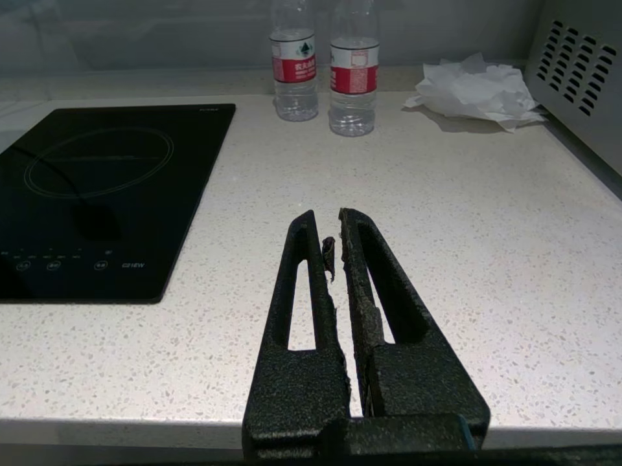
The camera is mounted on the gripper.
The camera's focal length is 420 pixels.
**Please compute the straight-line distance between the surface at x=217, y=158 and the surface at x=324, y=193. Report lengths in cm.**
Approximately 16 cm

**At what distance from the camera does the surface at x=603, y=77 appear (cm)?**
Approximately 47 cm

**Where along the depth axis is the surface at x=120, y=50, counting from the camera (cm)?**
Approximately 69 cm

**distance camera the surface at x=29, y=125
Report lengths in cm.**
Approximately 64 cm

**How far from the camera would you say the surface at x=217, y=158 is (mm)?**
Approximately 540 mm

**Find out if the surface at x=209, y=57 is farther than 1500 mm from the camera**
Nope

